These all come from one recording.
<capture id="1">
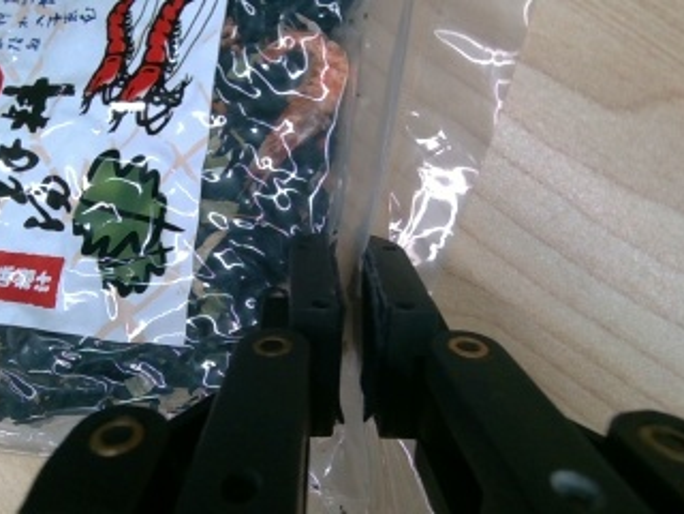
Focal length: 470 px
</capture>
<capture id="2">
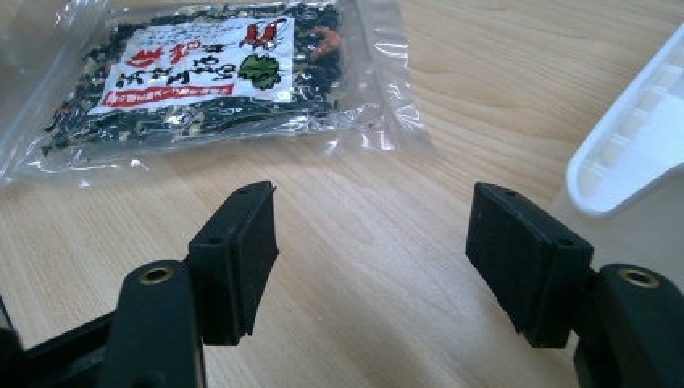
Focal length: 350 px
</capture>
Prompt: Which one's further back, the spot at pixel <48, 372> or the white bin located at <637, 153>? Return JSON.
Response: {"value": "white bin located at <637, 153>"}

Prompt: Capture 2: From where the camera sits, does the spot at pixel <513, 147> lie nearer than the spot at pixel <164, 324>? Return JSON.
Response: {"value": false}

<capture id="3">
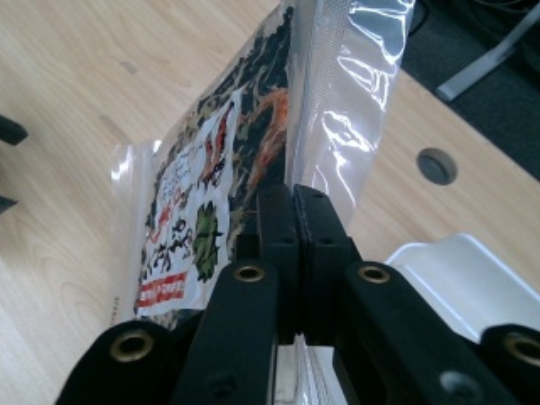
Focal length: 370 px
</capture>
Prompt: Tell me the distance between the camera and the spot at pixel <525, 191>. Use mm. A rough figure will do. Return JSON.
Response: {"value_mm": 433}

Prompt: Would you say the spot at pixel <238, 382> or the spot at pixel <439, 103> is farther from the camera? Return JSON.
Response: {"value": "spot at pixel <439, 103>"}

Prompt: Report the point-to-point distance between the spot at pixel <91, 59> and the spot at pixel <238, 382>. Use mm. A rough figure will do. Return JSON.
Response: {"value_mm": 447}

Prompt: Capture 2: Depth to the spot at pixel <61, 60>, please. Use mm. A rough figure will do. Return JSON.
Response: {"value_mm": 255}

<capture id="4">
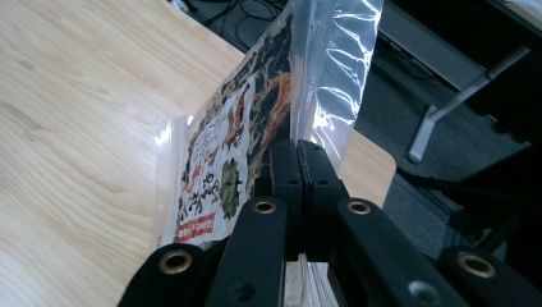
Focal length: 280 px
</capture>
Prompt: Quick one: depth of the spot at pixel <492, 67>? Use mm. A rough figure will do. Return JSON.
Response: {"value_mm": 1287}

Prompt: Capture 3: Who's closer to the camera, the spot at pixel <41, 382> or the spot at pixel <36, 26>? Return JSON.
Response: {"value": "spot at pixel <41, 382>"}

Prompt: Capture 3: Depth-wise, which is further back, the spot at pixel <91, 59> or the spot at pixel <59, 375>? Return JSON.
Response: {"value": "spot at pixel <91, 59>"}

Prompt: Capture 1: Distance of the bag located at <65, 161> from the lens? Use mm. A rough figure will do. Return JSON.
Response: {"value_mm": 112}

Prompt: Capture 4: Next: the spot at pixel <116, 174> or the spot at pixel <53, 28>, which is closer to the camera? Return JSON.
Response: {"value": "spot at pixel <116, 174>"}

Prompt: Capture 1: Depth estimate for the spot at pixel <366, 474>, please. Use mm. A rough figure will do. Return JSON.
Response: {"value_mm": 93}

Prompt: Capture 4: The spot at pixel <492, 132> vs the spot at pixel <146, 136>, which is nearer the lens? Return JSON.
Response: {"value": "spot at pixel <146, 136>"}

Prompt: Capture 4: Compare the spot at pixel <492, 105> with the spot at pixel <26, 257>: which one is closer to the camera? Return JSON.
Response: {"value": "spot at pixel <26, 257>"}

